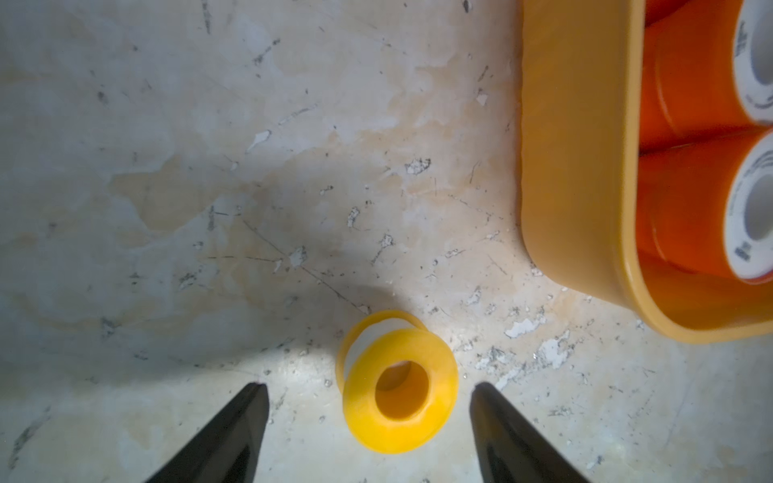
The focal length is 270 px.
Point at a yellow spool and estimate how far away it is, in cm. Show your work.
Location: (420, 391)
Edges: (341, 392), (456, 368)
Size in pixels = sqrt((456 - 341)**2 + (392 - 368)**2) = 117 px
Physical size ~ 5.4 cm
Depth = focal length * physical size / size in pixels = 270 * 5.4 / 117 = 12.5 cm
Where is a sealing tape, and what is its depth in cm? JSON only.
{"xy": [693, 238], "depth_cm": 13.6}
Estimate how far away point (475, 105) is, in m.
0.151
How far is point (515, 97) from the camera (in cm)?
15.6
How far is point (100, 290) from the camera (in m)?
0.116
